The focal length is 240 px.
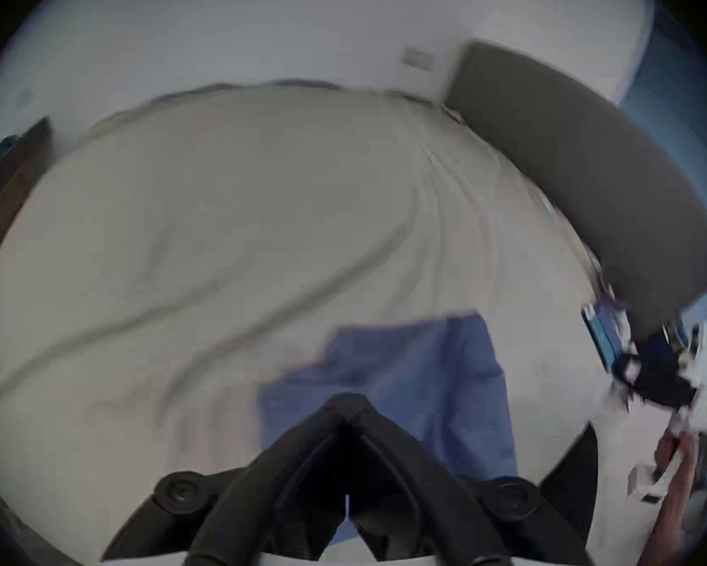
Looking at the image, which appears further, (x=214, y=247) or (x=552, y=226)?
(x=552, y=226)

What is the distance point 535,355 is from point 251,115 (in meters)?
0.90

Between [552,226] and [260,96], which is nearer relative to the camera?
[552,226]

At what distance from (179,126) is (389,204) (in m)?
0.72

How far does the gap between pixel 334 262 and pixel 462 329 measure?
0.581 feet

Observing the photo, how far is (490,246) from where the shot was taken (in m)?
0.38

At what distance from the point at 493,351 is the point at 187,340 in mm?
349

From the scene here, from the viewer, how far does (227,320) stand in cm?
22.9

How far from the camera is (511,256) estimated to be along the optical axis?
0.38 meters

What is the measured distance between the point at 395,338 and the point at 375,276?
83 mm

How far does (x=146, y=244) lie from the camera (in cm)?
26.5

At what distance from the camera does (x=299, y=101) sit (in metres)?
0.69

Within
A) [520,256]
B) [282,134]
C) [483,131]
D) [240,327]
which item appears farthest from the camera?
[483,131]

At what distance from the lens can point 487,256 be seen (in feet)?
1.18

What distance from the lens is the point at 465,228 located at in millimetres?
394

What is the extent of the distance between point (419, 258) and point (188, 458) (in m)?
0.36

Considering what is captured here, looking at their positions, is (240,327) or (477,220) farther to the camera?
(477,220)

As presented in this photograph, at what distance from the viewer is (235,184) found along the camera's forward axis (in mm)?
363

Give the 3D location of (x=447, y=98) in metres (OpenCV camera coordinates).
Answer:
(0.541, -1.083, 1.057)

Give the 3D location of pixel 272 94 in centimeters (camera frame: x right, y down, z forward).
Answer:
(-32.1, -76.0, 73.4)

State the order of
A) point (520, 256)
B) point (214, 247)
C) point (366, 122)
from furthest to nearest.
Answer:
point (366, 122) > point (520, 256) > point (214, 247)

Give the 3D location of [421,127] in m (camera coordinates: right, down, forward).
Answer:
(0.233, -0.541, 0.696)

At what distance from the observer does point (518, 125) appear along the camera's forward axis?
0.72 metres
